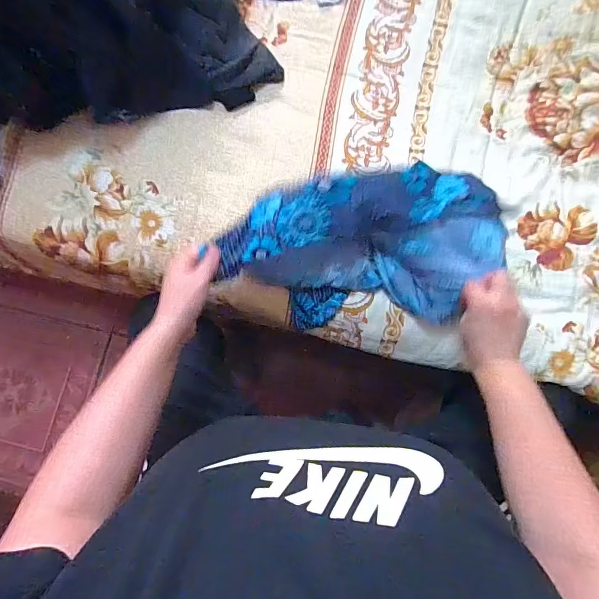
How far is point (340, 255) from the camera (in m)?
0.481
